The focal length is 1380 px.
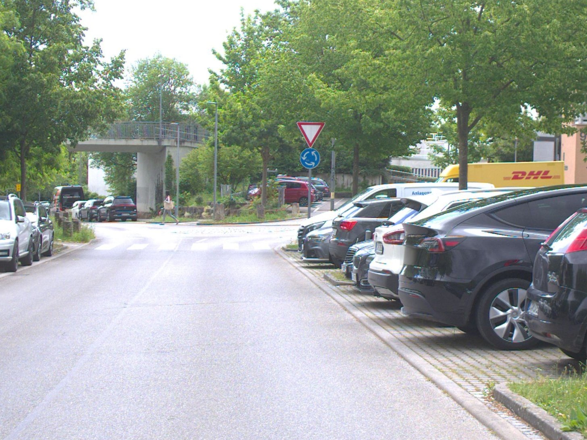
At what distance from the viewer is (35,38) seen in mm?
39803

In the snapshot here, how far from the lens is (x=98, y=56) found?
40.6 m

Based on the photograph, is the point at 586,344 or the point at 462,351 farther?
the point at 462,351

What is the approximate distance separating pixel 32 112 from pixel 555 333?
2902cm

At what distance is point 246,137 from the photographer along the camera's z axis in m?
73.3

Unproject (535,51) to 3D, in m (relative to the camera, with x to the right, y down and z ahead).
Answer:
(4.28, -2.96, 24.36)

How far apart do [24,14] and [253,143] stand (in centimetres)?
3563

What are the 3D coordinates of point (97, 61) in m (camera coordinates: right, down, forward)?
(-5.78, -4.64, 40.57)

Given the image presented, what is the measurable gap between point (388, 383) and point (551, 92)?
13.0 meters

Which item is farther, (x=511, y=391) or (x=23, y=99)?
(x=23, y=99)

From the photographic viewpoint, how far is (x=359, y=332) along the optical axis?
1596cm

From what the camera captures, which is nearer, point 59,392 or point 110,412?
point 110,412

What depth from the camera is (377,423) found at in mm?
9468

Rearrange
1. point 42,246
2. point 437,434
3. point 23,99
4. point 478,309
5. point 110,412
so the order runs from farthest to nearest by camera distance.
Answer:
point 23,99 > point 42,246 > point 478,309 > point 110,412 > point 437,434

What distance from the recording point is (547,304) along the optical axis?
11604mm

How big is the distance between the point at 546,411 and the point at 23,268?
21.1 meters

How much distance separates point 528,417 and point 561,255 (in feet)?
8.94

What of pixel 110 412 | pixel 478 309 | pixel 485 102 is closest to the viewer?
pixel 110 412

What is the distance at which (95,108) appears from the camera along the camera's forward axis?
38407mm

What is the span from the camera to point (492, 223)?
13.4m

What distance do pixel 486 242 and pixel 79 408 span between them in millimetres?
4810

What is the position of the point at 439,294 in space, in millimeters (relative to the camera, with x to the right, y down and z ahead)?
(1438, 728, 13551)

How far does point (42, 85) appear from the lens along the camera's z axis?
37.7 m
